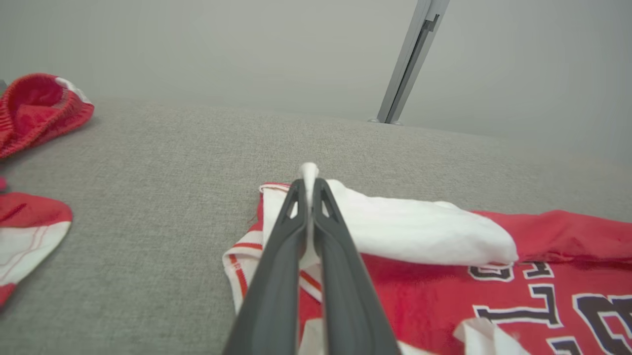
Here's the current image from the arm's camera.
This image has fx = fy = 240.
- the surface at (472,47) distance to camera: 21.7 inches
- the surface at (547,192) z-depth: 10.3 inches
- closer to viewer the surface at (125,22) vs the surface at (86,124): The surface at (86,124)
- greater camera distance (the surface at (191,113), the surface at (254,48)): The surface at (254,48)
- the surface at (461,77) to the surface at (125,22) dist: 30.5 inches
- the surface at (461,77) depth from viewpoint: 23.5 inches
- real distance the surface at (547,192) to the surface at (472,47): 17.4 inches
